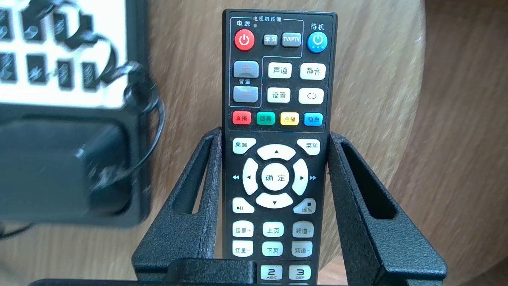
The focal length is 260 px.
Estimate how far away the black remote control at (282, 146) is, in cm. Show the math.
Actual size ≈ 4.7 cm
Opposite edges: (223, 145), (327, 148)
Size in pixels = √((327 - 223)² + (148 - 145)²) = 104 px
Distance = focal length × actual size / size in pixels = 260 × 4.7 / 104 = 11.8 cm
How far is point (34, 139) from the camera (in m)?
0.130
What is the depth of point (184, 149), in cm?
17.3
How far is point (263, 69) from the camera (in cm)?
11.1
